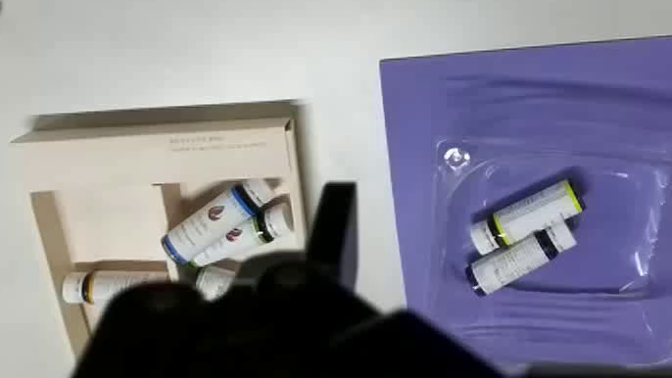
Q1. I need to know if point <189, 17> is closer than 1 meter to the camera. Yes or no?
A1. Yes

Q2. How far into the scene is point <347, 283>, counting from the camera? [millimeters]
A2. 144 millimeters

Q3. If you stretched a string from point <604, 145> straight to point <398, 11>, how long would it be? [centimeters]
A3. 16.6 centimeters

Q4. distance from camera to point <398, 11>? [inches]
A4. 17.5 inches

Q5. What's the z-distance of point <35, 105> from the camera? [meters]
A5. 0.501 meters

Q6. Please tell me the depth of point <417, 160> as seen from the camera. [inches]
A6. 19.2 inches

